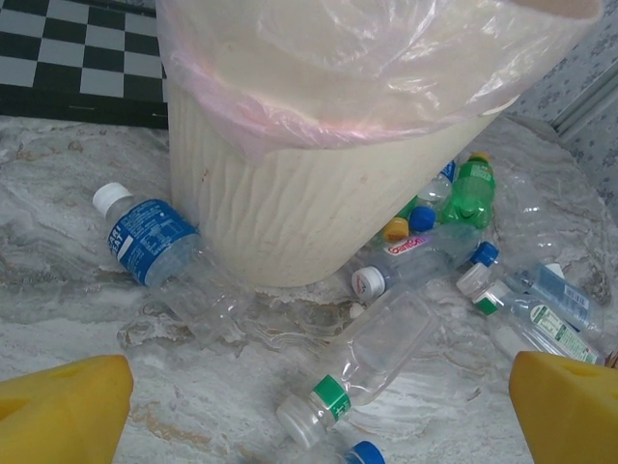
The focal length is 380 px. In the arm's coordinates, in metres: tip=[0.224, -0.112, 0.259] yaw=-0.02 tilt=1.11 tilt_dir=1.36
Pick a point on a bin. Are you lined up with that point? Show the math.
Bin: at (291, 193)
Going straight down, the gripper lands at: (203, 462)
Offset right in the image ≈ 0.015 m
Offset up in the image ≈ 0.140 m
Image right, in the arm's axes = (cos(yaw), sin(yaw)) = (cos(-0.02), sin(-0.02)) = (1.000, -0.020)
Image up, in the arm's axes = (-sin(yaw), cos(yaw)) = (0.020, 1.000)
Move = offset right × image right + offset up × image up = 0.015 × (1.000, -0.020) + 0.140 × (0.020, 1.000) = (0.018, 0.140) m
Target = tip + move = (0.224, -0.112) + (0.018, 0.140) = (0.242, 0.028) m
Length of the move = √(0.018² + 0.140²) = 0.141 m
Lined up (within 0.02 m)? 0.141 ≥ 0.02, so no
